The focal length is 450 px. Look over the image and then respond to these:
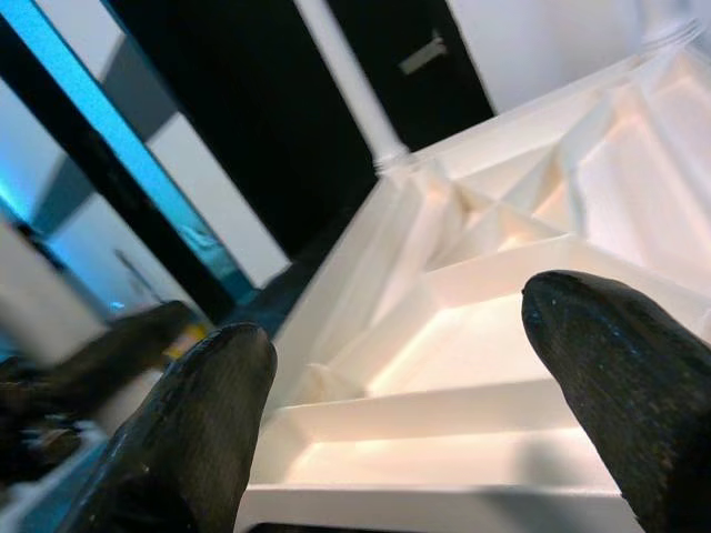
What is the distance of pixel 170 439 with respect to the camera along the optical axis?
0.06 metres

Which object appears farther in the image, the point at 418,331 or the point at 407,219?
the point at 407,219

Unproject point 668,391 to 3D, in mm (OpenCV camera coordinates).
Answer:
(42, 18, 60)

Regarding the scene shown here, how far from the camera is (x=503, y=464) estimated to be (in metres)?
0.19

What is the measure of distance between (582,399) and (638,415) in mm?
15

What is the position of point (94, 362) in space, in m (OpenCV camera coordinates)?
(-0.107, 0.041, 0.182)

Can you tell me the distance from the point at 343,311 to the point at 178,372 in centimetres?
25.7

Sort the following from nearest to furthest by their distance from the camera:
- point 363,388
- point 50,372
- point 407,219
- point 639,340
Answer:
point 639,340, point 50,372, point 363,388, point 407,219

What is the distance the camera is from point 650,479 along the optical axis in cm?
6.4

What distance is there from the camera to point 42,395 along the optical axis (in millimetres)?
166

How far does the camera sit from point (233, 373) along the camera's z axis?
0.08 metres

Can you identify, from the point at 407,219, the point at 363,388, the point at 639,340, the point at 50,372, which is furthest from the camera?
the point at 407,219

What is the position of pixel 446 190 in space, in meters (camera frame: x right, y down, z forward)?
(0.086, -0.068, 0.429)

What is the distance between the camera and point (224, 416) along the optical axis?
76 mm

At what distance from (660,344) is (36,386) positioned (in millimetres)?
195

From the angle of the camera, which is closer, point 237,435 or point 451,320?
point 237,435

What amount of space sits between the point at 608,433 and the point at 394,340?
0.737ft

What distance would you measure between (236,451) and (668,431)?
0.218 feet

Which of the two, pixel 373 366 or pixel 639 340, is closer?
pixel 639 340

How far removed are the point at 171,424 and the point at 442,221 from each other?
36.9cm

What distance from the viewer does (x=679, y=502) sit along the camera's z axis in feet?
0.20

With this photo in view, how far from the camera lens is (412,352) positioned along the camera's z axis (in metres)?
0.29

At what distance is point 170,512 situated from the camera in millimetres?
61
